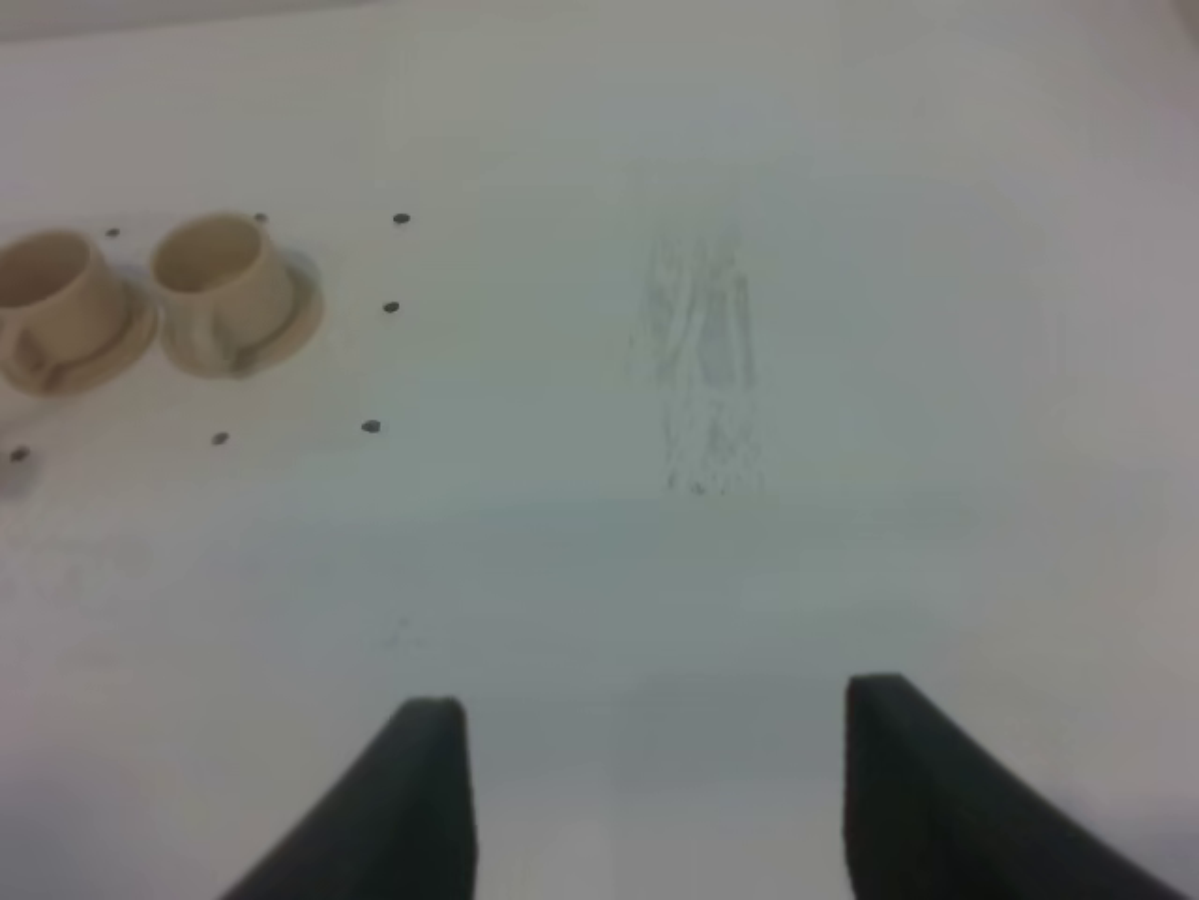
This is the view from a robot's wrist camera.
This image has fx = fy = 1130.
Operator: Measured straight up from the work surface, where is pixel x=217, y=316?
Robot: 3.4 cm
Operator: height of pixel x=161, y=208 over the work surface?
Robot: 0.0 cm
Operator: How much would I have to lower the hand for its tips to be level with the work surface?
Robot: 23.2 cm
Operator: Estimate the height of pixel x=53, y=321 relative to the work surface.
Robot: 3.8 cm
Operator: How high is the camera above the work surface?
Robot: 34.4 cm
